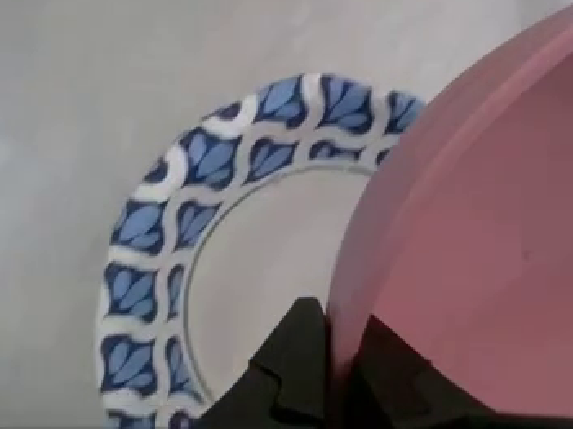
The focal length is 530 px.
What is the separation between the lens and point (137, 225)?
199mm

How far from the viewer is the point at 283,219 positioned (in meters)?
0.251

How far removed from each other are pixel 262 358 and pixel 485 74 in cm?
5.8

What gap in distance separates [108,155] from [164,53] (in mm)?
63

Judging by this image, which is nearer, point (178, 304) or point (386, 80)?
point (178, 304)

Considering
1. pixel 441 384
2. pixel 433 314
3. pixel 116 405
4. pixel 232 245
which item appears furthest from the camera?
pixel 232 245

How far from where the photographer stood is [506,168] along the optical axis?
0.373 ft

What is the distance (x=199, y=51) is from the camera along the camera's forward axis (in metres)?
0.287

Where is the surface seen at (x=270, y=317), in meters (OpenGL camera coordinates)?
(-0.008, -0.047, -0.243)

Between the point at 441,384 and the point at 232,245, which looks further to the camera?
the point at 232,245

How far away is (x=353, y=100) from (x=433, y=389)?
0.533 feet

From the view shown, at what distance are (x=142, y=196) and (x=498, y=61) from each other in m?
0.144

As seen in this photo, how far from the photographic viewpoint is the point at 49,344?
0.830ft

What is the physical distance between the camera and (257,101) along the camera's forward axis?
20.8 cm

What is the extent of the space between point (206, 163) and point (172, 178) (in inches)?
0.58

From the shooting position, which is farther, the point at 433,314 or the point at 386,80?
the point at 386,80

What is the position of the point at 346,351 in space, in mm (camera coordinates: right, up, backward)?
(9, -21, -80)

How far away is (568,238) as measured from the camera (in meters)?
0.129

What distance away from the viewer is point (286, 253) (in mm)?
249

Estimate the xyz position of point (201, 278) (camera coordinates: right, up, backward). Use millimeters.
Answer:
(-38, -28, -235)

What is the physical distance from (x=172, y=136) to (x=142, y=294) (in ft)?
0.343

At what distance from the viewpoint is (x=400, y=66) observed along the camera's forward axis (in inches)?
11.88

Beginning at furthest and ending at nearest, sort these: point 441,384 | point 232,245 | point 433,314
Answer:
point 232,245
point 433,314
point 441,384
